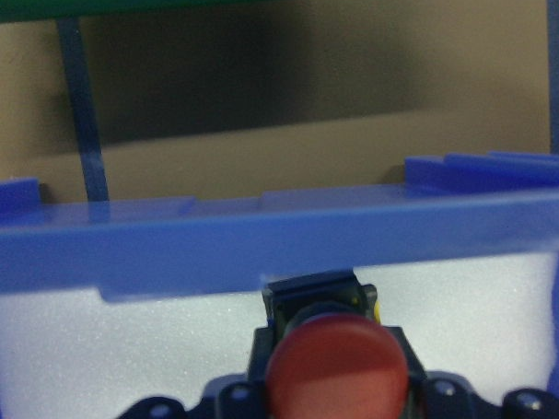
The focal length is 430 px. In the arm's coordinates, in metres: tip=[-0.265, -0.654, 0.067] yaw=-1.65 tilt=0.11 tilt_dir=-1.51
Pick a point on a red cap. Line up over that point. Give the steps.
Red cap: at (336, 369)
Going straight down, the gripper lands at: (328, 352)
Gap right in the image ≈ -0.005 m
Gap up in the image ≈ 0.015 m (measured in the arm's xy plane; from this camera angle, the point appears below the landing spot)
Image right, in the arm's axes = (cos(yaw), sin(yaw)) = (cos(-1.65), sin(-1.65)) = (-0.079, -0.997)
Image up, in the arm's axes = (-sin(yaw), cos(yaw)) = (0.997, -0.079)
Move = gap right · image right + gap up · image up = -0.005 · (-0.079, -0.997) + 0.015 · (0.997, -0.079) = (0.015, 0.004) m
Goal = tip + move = (-0.265, -0.654) + (0.015, 0.004) = (-0.250, -0.650) m
Length of the move = √(0.015² + 0.004²) = 0.016 m
Lined up already (within 0.02 m)? 0.016 < 0.02, so yes
